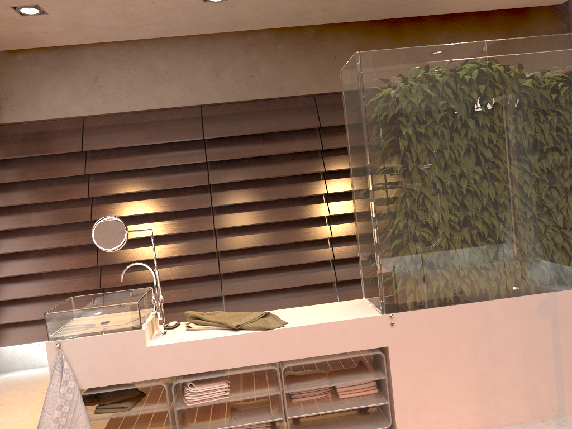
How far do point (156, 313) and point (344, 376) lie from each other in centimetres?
95

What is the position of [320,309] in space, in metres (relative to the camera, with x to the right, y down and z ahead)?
(0.17, 0.48, 2.51)

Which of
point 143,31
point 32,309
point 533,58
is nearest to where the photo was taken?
point 533,58

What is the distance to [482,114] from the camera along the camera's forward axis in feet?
7.48

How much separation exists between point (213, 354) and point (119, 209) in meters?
2.24

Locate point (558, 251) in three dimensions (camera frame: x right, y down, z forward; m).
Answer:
(1.29, 0.17, 2.35)

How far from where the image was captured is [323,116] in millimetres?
4222

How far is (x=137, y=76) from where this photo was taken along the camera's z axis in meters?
4.10

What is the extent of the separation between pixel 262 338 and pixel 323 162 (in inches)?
93.6

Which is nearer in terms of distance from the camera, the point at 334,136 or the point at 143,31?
the point at 143,31

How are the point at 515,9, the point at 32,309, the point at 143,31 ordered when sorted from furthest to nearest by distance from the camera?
the point at 515,9 → the point at 32,309 → the point at 143,31

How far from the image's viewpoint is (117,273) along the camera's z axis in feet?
13.6

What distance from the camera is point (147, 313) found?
234 centimetres

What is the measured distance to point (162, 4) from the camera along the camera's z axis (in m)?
3.21

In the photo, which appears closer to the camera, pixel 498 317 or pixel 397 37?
pixel 498 317

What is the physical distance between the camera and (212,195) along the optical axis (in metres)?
4.17

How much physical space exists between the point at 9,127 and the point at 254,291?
245 centimetres

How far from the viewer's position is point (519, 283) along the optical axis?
2.34 metres

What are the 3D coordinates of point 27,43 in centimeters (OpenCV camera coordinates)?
(-192, -126, 367)

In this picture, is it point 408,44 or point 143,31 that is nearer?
point 143,31

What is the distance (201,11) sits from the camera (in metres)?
3.41

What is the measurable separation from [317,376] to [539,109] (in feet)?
5.39

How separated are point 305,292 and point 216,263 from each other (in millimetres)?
806
